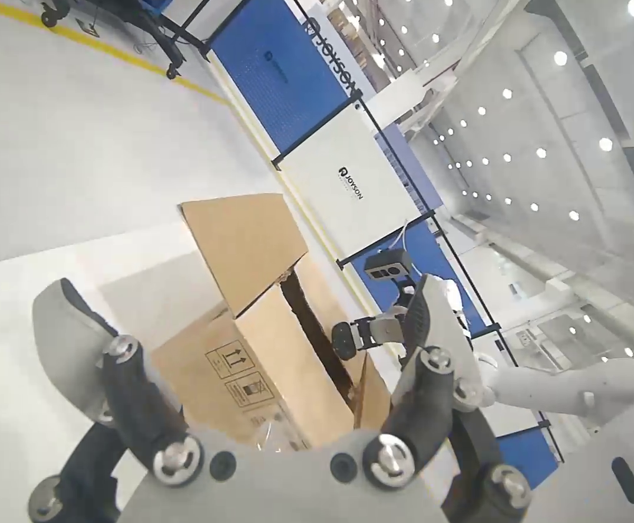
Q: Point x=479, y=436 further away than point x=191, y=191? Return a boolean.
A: False
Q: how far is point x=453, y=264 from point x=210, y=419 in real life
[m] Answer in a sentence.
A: Point x=210, y=419 and point x=453, y=264 sit about 3.29m from each other.
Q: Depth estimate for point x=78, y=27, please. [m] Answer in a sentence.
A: The distance between the lens and point x=78, y=27 is 1.44m.
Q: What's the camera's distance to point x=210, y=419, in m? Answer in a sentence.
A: Point x=210, y=419 sits 0.28m from the camera.
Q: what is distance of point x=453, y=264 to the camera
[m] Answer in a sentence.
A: Looking through the camera, point x=453, y=264 is about 3.17m away.
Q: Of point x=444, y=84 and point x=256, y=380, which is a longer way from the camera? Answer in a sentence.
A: In this photo, of point x=444, y=84 and point x=256, y=380, the more distant one is point x=444, y=84.
